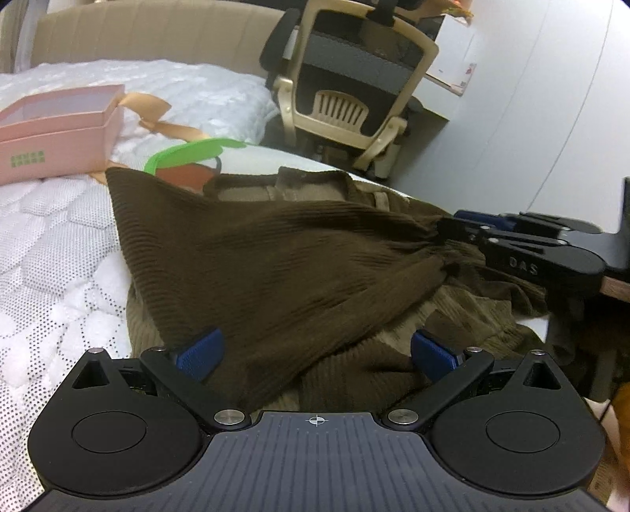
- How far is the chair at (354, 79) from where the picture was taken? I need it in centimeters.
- Roughly 88.8 cm from the viewpoint.
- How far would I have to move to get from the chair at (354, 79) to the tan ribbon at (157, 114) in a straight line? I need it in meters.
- Around 0.779 m.
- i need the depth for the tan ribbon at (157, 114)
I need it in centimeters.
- The camera is 34.6 cm from the tan ribbon at (157, 114).
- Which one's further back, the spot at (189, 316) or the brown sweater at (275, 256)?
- The more distant is the brown sweater at (275, 256).
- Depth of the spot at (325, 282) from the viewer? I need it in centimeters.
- The camera is 18.1 cm from the spot at (325, 282).
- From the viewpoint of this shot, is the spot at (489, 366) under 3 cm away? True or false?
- false
